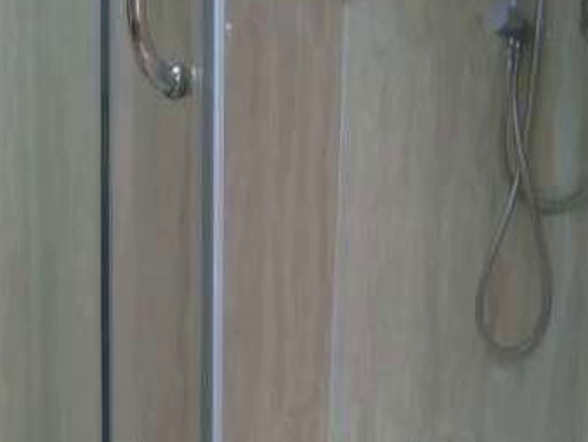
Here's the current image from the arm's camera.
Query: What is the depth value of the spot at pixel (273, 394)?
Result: About 115.9 centimeters.
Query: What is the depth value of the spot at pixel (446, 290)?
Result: About 110.9 centimeters.
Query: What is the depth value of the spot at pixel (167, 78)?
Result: About 39.6 centimeters.
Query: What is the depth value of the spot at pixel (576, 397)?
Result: About 96.2 centimeters.
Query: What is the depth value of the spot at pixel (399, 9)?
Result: About 118.8 centimeters.
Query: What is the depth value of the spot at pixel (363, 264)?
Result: About 122.9 centimeters.
